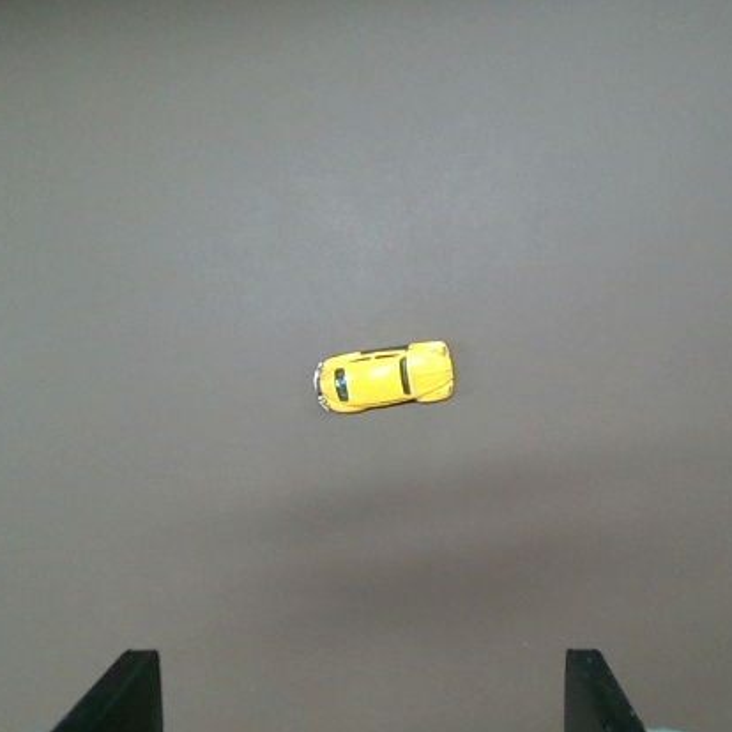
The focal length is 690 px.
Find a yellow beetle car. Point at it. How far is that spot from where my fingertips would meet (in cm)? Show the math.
Where the fingertips would meet: pixel (365, 661), depth: about 16.4 cm
Yellow beetle car: pixel (358, 381), depth: about 53.3 cm
Forward = object depth - fingertip depth = 53.3 - 16.4 = 36.9 cm
Right of the fingertips: about -2.9 cm
Down from the fingertips: about -7.9 cm
Distance = sqrt(forward^2 + right^2 + down^2) = sqrt(36.9^2 + (-2.9)^2 + (-7.9)^2) = 37.8 cm
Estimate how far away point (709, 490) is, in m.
0.570
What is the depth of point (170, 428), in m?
0.566
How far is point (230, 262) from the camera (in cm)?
55.2
